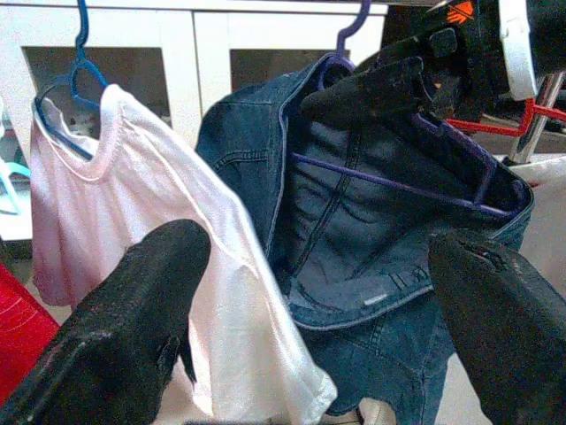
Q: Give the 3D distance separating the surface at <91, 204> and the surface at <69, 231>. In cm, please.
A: 10.2 centimetres.
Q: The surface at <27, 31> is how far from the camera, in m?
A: 0.536 metres.
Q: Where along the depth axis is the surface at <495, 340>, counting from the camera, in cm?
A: 7.2 centimetres.
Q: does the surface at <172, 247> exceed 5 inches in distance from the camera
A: No.
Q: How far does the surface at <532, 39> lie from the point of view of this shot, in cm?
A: 15.8 centimetres.
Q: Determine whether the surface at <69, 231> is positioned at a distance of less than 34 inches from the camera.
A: Yes.
